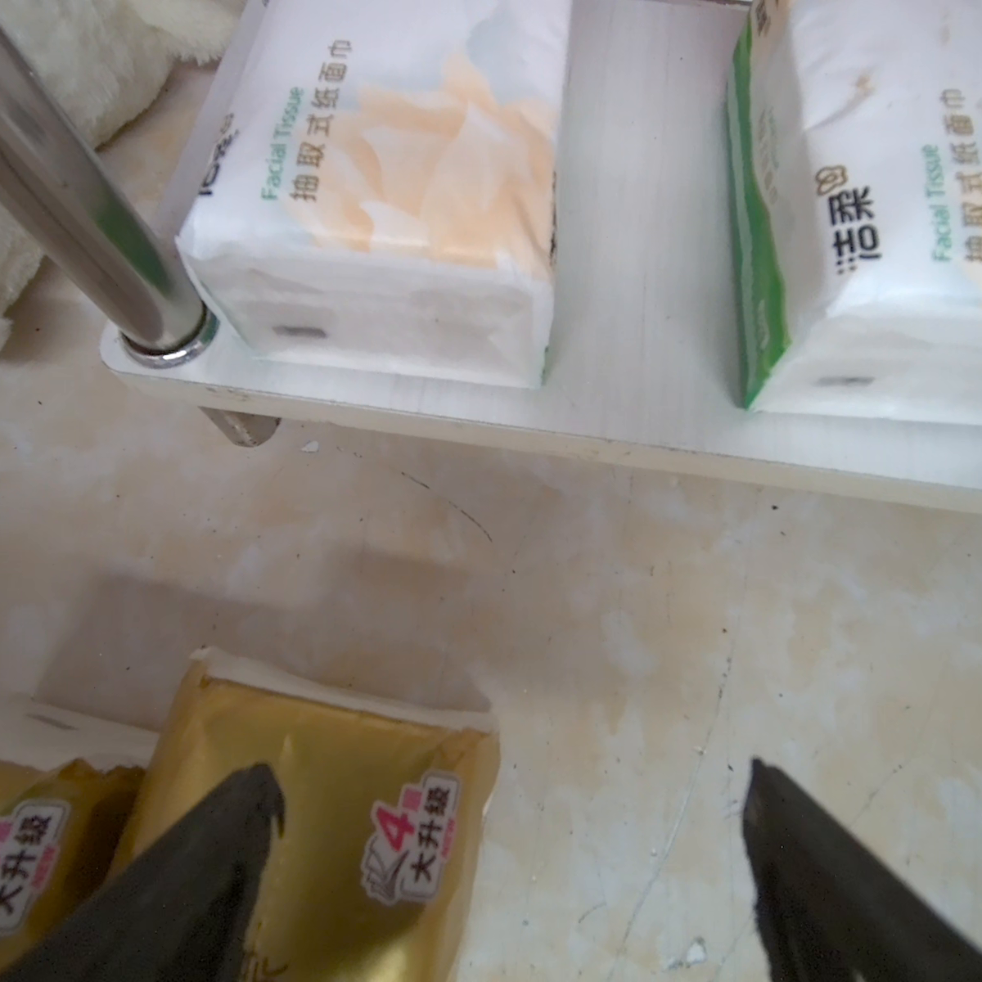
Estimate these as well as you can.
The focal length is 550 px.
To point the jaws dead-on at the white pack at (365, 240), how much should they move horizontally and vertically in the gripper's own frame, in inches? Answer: You'd move 1.2 inches left and 3.1 inches up.
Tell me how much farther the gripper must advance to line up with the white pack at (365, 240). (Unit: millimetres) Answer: About 72 millimetres.
